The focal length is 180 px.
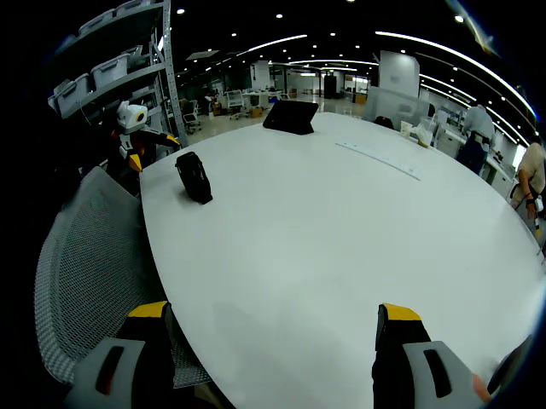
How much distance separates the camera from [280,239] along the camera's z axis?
0.250 m

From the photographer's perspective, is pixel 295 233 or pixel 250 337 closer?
pixel 250 337

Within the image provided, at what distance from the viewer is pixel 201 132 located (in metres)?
3.189

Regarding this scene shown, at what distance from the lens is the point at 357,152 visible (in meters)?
0.455

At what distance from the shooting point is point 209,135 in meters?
2.943

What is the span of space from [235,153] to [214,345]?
1.524 feet

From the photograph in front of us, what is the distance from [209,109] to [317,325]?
5.376 m

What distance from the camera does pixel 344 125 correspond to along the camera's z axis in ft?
2.214

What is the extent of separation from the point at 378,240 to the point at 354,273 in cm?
7.1

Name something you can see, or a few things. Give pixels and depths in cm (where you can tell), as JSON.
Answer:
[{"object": "mesh chair", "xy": [85, 256]}, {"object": "tape measure", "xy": [194, 176], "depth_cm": 31.7}]

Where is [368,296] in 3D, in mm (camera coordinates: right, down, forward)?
(109, 93, 175)

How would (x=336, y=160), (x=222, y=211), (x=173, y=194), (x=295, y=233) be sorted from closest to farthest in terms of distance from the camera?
(x=295, y=233) < (x=222, y=211) < (x=173, y=194) < (x=336, y=160)

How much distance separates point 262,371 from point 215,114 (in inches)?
209.03

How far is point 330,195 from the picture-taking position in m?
0.316

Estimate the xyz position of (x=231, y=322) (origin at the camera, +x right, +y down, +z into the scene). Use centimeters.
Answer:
(-4.6, 11.4, 16.7)

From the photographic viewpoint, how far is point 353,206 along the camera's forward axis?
0.291 metres

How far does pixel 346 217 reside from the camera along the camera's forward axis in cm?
27.2

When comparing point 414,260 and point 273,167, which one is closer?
point 414,260
